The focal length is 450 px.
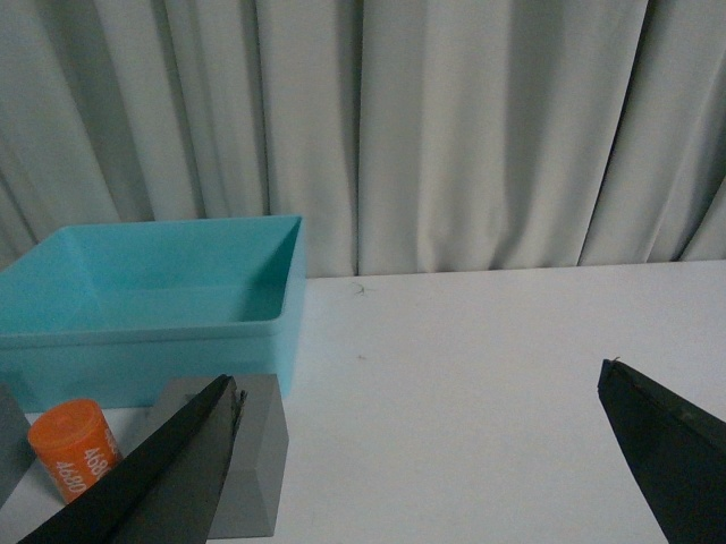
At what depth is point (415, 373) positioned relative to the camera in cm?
48.3

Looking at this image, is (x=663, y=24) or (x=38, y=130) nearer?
(x=663, y=24)

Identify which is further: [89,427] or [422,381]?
[422,381]

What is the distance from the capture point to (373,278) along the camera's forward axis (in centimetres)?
65.2

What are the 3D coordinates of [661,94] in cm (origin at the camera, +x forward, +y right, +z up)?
(50.9, 34.0, 20.9)

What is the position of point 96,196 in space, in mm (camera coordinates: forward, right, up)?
(578, -343, 104)

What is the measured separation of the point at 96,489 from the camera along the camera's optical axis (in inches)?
2.63

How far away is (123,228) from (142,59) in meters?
0.217

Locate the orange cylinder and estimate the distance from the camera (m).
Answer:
(74,447), 0.318 m

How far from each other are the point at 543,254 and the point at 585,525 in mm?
400

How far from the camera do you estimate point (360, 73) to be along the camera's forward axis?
1.666 feet

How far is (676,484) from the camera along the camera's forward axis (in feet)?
0.261

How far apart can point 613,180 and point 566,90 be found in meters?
0.147

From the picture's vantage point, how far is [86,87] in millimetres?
519

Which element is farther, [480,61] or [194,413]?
[480,61]

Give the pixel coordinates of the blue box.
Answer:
[148,307]

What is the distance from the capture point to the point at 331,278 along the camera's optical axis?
0.655 m

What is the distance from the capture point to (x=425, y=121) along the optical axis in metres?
0.515

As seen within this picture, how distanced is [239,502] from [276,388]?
86 mm
